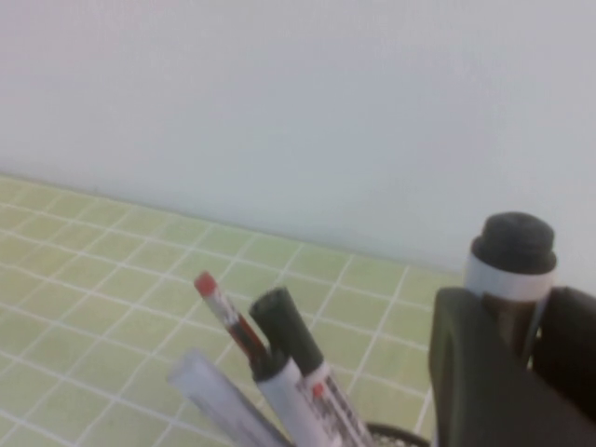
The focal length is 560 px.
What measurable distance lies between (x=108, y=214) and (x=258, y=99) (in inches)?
8.77

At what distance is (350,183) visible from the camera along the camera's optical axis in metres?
0.46

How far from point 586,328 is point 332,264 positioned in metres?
0.39

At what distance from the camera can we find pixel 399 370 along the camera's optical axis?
1.263 feet

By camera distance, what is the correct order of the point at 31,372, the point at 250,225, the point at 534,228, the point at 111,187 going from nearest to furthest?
the point at 534,228
the point at 31,372
the point at 250,225
the point at 111,187

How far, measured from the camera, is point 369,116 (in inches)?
16.59

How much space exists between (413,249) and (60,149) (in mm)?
382

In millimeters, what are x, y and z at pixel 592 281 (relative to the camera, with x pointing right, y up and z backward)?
(224, -38, -420)

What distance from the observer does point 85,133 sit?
57.0 centimetres

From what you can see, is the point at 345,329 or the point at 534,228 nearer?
the point at 534,228

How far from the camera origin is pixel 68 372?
40.8cm

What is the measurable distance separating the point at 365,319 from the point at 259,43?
0.735 ft

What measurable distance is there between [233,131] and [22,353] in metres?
0.24

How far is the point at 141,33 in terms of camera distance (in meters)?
0.47

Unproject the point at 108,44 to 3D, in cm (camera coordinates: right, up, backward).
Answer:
(-15.7, 16.1, -49.0)

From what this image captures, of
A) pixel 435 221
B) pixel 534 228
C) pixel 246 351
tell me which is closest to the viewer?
pixel 534 228

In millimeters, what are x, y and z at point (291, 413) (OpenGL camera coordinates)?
(0, -64, -195)

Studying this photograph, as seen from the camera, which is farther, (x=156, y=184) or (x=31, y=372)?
(x=156, y=184)

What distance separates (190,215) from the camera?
572 millimetres

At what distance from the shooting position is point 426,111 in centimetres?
40.0

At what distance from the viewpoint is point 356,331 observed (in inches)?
16.39

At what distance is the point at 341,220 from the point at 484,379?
41.6 centimetres

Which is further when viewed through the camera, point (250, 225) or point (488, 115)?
point (250, 225)
